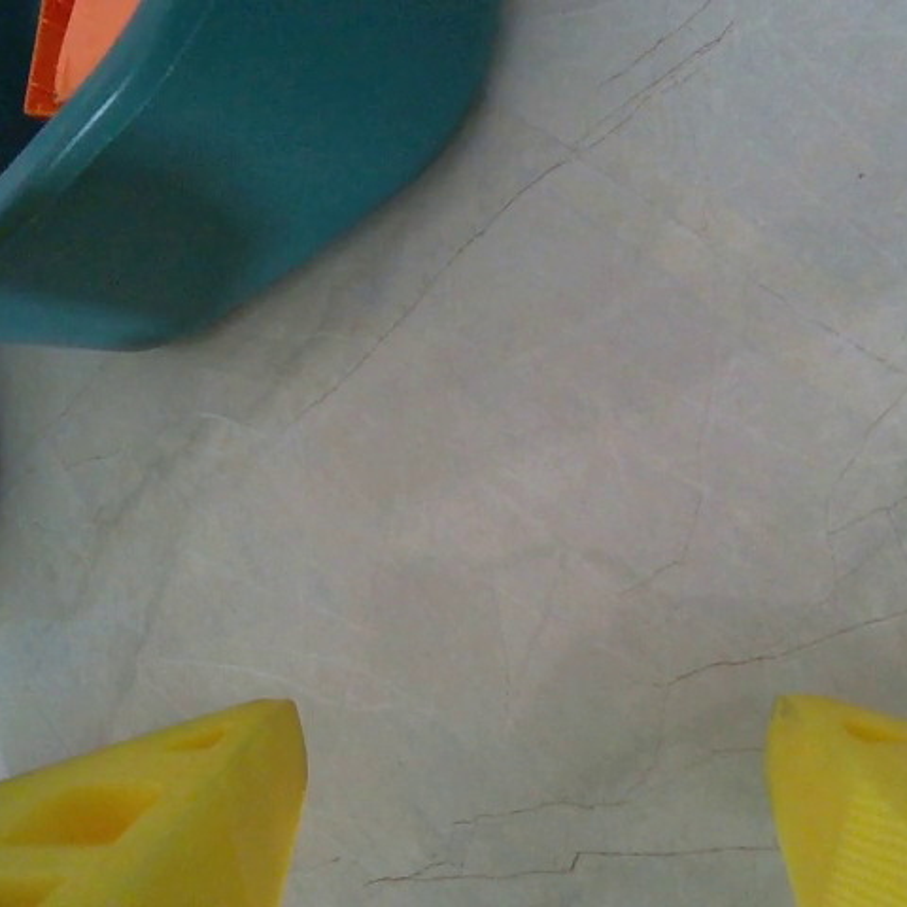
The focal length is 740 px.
**Question:** How far would my fingertips travel in a straight line to get to the orange-red brick @ (x=76, y=48)? Tell me briefly.
**Answer:** Around 166 mm to the orange-red brick @ (x=76, y=48).

**Question:** How far to go forward till I'm level with the teal tub @ (x=265, y=152)? Tell me briefly.
**Answer:** 57 mm forward.

**Question:** Looking at the image, how far left or right of the fingertips is the teal tub @ (x=265, y=152)? Tell me briefly.
**Answer:** Best guess: 42 mm left.

